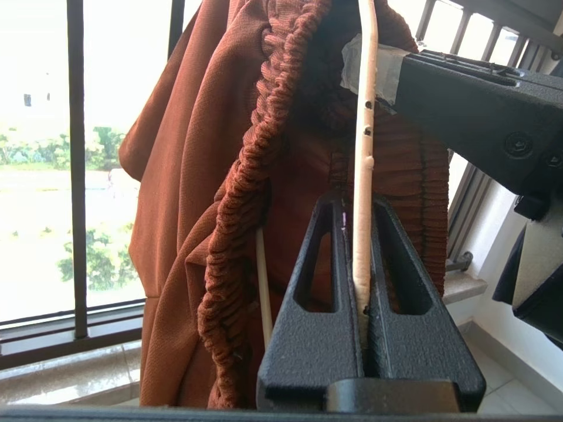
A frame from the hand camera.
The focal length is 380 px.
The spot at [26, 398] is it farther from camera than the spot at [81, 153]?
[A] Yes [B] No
A
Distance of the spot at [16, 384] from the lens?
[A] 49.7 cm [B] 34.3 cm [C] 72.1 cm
C
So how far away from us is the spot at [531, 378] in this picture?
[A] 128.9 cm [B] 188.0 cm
A
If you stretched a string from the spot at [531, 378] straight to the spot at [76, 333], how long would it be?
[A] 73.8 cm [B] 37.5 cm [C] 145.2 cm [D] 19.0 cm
C
